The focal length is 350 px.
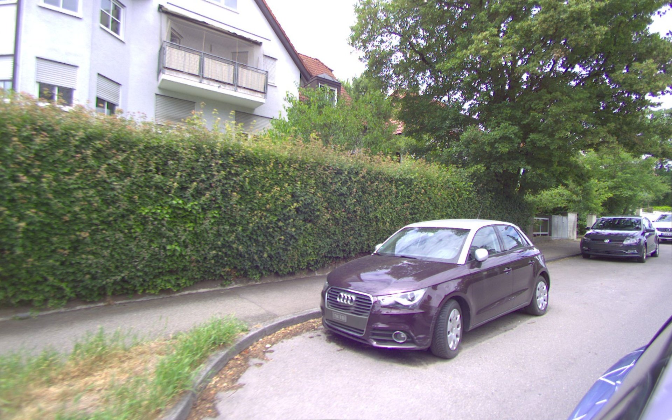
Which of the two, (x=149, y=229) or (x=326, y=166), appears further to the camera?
(x=326, y=166)

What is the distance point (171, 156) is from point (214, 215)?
3.50ft

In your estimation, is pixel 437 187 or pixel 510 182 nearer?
pixel 437 187

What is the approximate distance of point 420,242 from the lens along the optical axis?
4.69m

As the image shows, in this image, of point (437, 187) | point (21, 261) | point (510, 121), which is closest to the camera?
point (21, 261)

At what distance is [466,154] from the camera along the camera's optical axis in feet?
37.3

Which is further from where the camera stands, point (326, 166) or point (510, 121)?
point (510, 121)

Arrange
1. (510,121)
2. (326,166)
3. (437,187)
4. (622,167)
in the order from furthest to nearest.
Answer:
1. (622,167)
2. (510,121)
3. (437,187)
4. (326,166)

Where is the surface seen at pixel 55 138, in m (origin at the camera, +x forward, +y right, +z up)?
(4.31, -3.43, 0.81)

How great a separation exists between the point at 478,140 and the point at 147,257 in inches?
395

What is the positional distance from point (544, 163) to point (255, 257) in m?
9.62

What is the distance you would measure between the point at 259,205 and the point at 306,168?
4.24 ft

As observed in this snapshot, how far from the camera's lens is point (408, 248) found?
463cm

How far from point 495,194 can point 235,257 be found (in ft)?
30.6

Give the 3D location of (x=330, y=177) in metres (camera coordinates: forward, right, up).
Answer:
(7.13, -0.02, 0.56)

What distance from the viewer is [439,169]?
10278 millimetres

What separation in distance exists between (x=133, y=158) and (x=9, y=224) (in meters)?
1.53

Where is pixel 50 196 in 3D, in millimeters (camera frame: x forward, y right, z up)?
(4154, -3355, 115)

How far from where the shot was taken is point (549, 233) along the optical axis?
16252mm

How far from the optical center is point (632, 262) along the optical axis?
34.0 feet

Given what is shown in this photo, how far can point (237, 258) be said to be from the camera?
5961 millimetres

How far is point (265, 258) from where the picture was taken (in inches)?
248

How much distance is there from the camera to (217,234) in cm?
565
